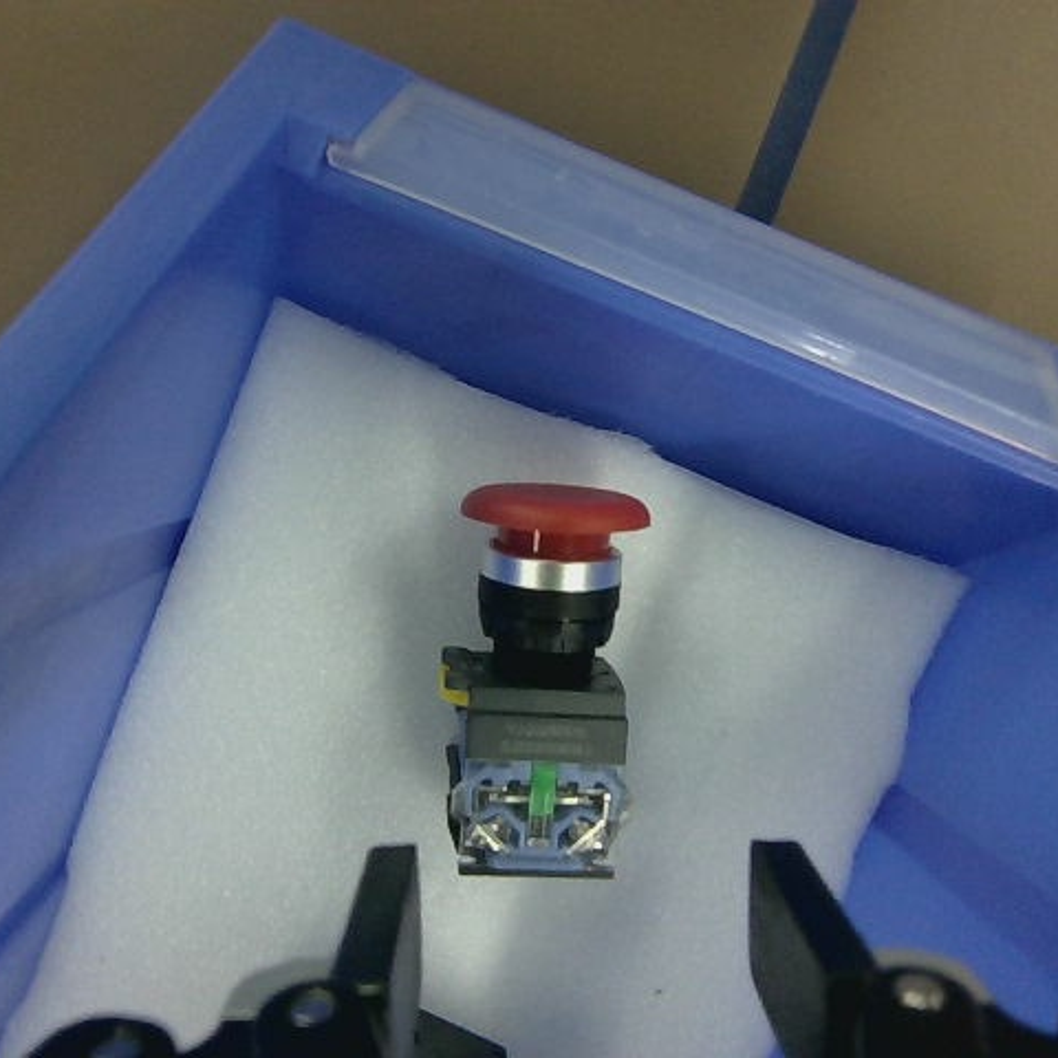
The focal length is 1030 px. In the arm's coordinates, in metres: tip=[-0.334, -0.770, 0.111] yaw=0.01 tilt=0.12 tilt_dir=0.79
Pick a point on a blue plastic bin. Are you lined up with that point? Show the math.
Blue plastic bin: pixel (1034, 849)
Spot straight below the gripper: (548, 814)
Error right in the picture ≈ 0.091 m
Error up in the picture ≈ -0.006 m
Picture right, in the arm's axes = (cos(yaw), sin(yaw)) = (cos(0.01), sin(0.01)) = (1.000, 0.010)
Picture up, in the arm's axes = (-sin(yaw), cos(yaw)) = (-0.010, 1.000)
Move = error right * picture right + error up * picture up = 0.091 * (1.000, 0.010) + (-0.006) * (-0.010, 1.000) = (0.091, -0.005) m
New position = tip + move = (-0.334, -0.770) + (0.091, -0.005) = (-0.243, -0.775) m
Distance to move = sqrt(0.091^2 + (-0.005)^2) = 0.091 m
Lined up (within 0.02 m)? 0.091 >= 0.02, so no
